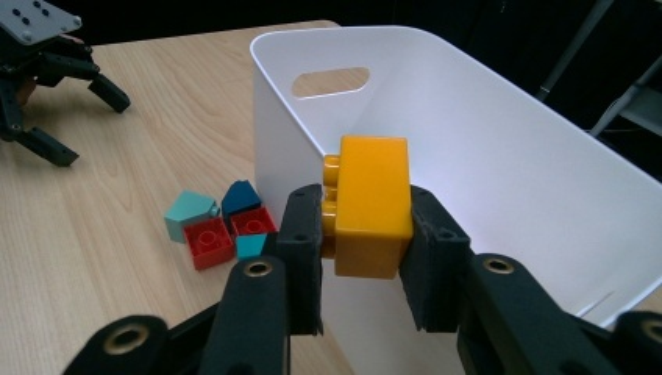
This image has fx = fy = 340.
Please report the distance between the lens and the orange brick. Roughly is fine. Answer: 9 centimeters
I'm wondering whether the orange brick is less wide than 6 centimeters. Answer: yes
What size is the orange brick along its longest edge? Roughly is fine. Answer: 4 centimeters
